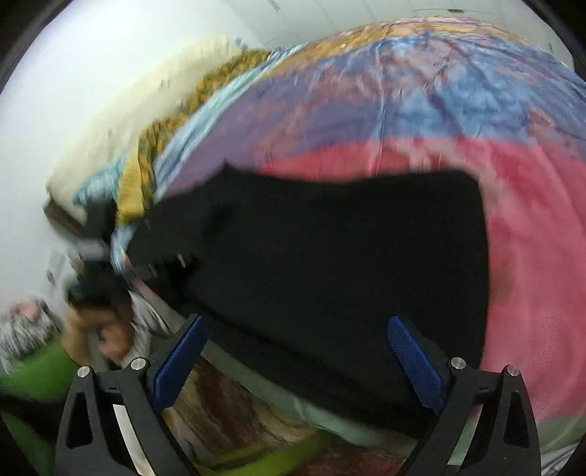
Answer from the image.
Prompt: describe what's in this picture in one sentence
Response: A gripper with blue-padded fingers is over a black folded fabric item on a colourful patterned bedspread, with another dark blurry device held at the left.

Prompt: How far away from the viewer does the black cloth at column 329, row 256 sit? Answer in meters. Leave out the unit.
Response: 0.164

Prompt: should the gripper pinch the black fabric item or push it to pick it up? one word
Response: Pinch

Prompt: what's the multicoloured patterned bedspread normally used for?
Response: covering a bed

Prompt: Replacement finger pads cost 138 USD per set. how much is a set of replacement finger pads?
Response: 138 USD

